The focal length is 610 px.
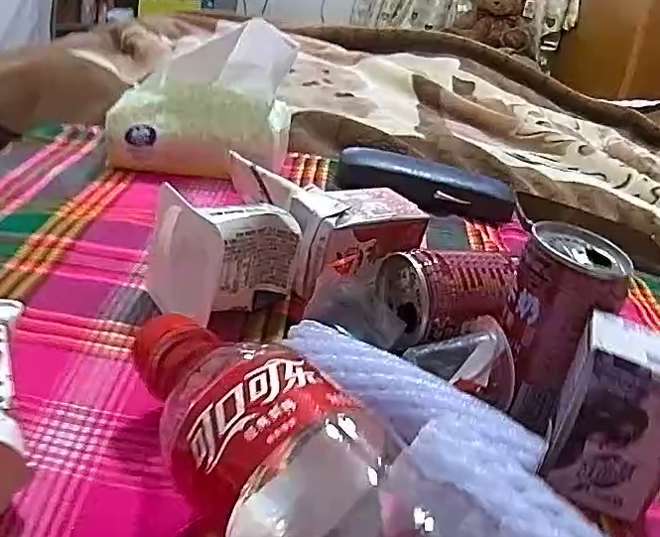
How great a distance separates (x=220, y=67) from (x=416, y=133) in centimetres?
35.3

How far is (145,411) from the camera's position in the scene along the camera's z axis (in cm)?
23.1

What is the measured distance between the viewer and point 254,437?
0.156 m

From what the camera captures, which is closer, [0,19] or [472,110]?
[472,110]

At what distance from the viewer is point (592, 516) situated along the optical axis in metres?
0.221

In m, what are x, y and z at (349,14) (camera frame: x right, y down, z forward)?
(0.102, -1.177, 2.633)

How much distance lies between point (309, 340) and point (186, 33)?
1424 mm

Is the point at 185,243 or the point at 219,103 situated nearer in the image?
the point at 185,243

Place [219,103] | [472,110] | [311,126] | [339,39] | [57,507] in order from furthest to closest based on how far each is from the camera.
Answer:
[339,39], [472,110], [311,126], [219,103], [57,507]

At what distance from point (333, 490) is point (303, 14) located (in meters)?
2.772

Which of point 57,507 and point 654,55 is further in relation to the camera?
point 654,55

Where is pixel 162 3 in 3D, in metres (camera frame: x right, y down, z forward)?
(-0.638, -1.113, 2.265)

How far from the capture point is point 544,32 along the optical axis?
2519 mm

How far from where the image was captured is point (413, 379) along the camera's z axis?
23.0 cm

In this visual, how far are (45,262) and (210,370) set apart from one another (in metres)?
0.192

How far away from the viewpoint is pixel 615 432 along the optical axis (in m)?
0.208

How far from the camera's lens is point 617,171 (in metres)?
0.965

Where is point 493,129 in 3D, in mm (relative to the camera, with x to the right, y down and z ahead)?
(303, -272, 1106)

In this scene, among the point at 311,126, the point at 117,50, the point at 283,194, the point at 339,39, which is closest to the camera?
the point at 283,194

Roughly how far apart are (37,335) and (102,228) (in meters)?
0.117

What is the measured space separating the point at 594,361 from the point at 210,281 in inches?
6.42

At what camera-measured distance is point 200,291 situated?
0.896 feet

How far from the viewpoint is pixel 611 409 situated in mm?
205
